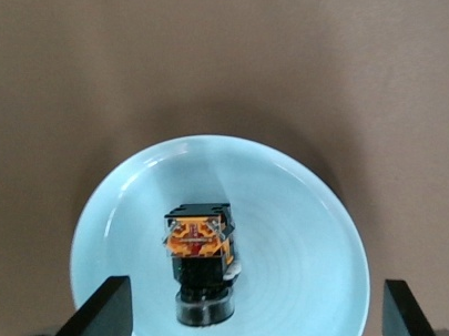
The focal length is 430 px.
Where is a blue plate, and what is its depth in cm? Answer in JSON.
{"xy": [298, 311], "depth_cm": 27.3}
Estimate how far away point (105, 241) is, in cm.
27.2
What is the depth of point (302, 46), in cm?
25.3
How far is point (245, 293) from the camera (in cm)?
27.5
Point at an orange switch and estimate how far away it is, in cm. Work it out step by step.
Location: (200, 258)
Edges: (195, 204), (211, 323)
Size in pixels = √((211 − 195)² + (323 − 204)²) = 120 px
True size ≈ 6.8 cm
Distance = focal length × true size ÷ size in pixels = 430 × 6.8 ÷ 120 = 24.4 cm
